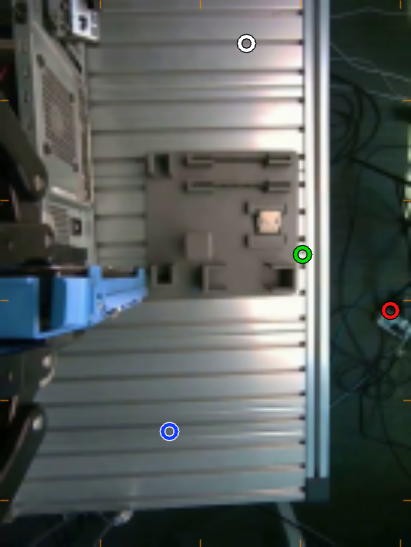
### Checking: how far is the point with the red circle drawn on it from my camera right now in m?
Roughly 1.369m.

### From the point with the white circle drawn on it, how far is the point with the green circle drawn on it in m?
Somewhere around 0.312m.

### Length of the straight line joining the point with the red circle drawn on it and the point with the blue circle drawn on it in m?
They're about 1.187m apart.

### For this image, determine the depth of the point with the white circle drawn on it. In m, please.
Approximately 0.475m.

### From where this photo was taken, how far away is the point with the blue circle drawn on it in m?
Approximately 0.520m.

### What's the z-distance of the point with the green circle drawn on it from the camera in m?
Somewhere near 0.503m.

